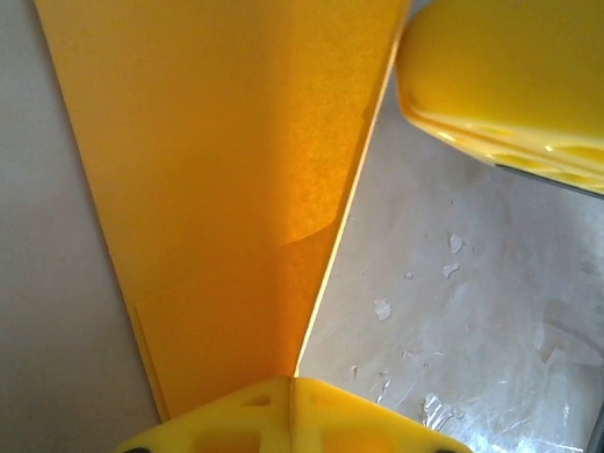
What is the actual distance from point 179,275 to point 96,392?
0.95 inches

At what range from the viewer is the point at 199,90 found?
0.289 feet

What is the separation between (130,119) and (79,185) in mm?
15

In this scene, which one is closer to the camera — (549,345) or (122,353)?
(122,353)

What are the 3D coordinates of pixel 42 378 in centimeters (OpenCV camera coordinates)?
(-4.0, 2.3, 6.8)

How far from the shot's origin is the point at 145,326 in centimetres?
8.0

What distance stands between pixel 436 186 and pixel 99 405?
12.1cm

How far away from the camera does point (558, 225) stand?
236mm

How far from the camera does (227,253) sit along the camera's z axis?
92 mm

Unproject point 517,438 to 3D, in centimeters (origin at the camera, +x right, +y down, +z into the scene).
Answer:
(8.7, 8.5, 18.3)

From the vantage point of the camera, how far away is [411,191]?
0.473 feet

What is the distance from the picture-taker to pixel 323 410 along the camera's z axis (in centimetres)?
7.5

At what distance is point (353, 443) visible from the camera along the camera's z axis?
7.1cm

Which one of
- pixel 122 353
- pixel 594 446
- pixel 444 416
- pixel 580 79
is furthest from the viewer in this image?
pixel 594 446

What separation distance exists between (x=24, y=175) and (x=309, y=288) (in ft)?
0.21

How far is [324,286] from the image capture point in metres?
0.11

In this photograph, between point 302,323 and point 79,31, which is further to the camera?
point 302,323

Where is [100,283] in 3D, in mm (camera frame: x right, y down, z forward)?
(-34, 10, 76)

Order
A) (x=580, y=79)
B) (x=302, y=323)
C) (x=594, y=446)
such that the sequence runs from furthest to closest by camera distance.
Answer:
(x=594, y=446)
(x=302, y=323)
(x=580, y=79)

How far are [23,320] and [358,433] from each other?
0.05m

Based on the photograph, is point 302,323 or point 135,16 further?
point 302,323

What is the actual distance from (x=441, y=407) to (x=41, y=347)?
12.2cm

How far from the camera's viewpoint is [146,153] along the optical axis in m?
0.08
